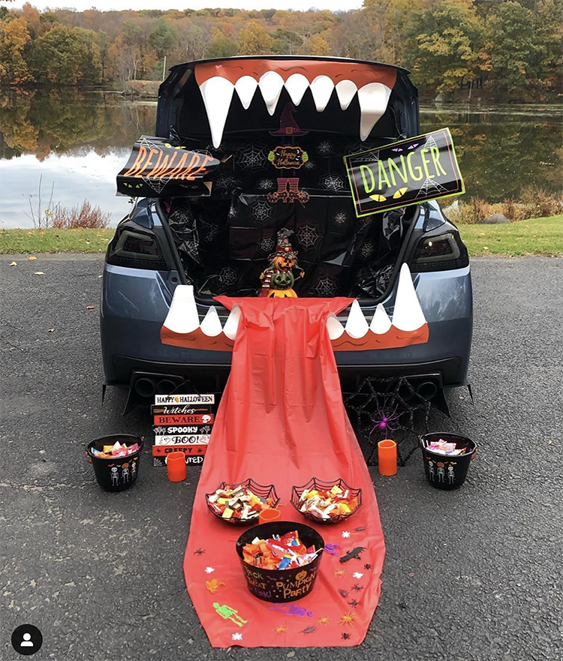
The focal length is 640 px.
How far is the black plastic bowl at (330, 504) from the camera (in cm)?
279.4
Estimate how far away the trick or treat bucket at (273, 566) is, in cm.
212.1
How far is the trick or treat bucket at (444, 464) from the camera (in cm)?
288.3
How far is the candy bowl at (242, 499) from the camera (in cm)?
266.4
